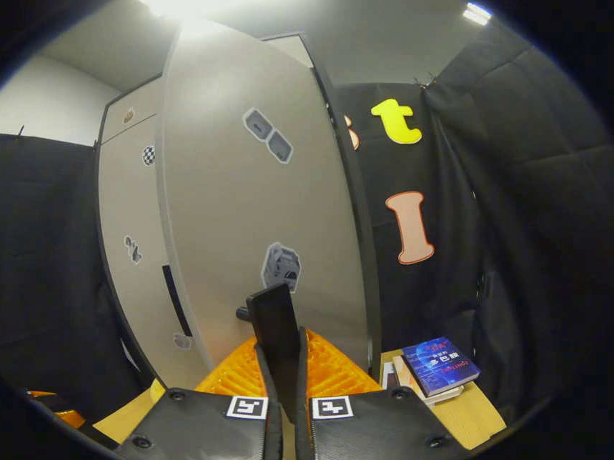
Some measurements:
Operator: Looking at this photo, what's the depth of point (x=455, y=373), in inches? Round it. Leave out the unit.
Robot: 17
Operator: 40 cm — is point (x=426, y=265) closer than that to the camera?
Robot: No
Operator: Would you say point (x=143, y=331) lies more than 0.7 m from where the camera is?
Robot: No
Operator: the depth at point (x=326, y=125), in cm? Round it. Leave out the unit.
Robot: 28
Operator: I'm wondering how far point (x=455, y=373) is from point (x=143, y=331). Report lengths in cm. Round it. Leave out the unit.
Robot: 80
